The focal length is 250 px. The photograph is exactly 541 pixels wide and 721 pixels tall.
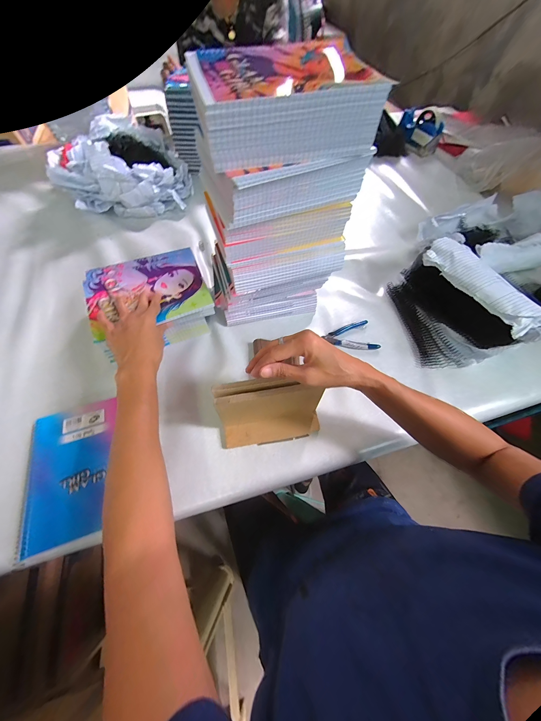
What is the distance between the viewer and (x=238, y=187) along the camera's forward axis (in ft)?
0.914

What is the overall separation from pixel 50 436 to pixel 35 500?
9.1 centimetres

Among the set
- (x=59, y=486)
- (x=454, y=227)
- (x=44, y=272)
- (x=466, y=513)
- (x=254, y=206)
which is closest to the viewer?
(x=254, y=206)

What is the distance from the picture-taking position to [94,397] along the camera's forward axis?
1.457 ft

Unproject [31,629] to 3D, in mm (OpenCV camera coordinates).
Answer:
(-557, 627, 574)

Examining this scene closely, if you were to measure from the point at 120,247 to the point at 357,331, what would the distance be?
62.3 centimetres

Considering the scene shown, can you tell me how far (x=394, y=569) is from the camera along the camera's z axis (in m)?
0.235

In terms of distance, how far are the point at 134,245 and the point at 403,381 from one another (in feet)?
2.395

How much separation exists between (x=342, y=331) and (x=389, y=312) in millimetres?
129

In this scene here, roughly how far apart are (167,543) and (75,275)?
2.028 feet

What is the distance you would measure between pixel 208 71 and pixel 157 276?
0.283 metres

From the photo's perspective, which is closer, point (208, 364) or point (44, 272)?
point (208, 364)

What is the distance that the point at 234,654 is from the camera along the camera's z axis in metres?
0.762

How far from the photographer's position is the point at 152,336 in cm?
36.7

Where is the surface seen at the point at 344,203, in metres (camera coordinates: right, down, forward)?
(0.110, -0.234, 0.367)

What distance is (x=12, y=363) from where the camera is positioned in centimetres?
47.6

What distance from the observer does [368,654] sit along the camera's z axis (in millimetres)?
168

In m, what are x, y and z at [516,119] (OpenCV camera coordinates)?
(1.120, -1.100, 1.121)

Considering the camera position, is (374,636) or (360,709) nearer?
(360,709)

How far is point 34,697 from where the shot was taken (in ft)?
1.754

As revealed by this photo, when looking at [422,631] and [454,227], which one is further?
[454,227]

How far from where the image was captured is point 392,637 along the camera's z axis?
0.571 ft

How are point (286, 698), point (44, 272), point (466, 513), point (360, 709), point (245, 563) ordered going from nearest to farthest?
point (360, 709)
point (286, 698)
point (245, 563)
point (44, 272)
point (466, 513)
